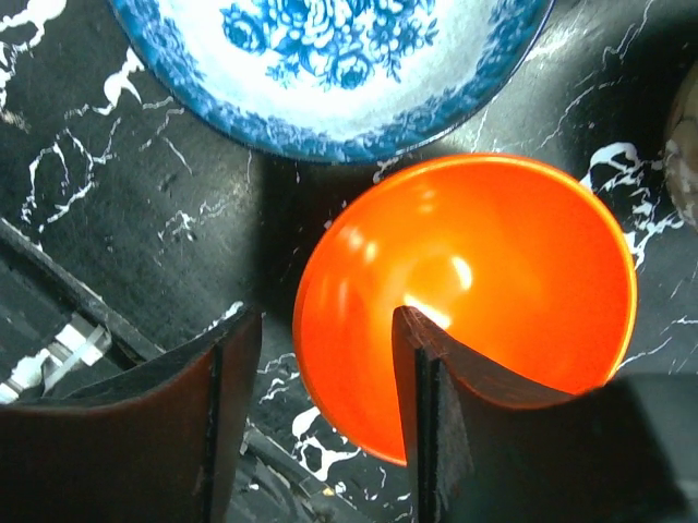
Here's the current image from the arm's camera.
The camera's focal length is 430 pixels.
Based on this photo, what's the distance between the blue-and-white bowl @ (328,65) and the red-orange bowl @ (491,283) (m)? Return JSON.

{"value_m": 0.103}

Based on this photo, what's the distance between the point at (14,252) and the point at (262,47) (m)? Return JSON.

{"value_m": 0.137}

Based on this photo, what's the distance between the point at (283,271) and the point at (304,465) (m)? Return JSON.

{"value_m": 0.108}

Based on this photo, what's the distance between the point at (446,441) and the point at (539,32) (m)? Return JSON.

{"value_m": 0.104}

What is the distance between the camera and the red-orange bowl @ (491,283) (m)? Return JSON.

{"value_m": 0.172}

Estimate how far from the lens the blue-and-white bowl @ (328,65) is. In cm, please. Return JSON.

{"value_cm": 14.9}

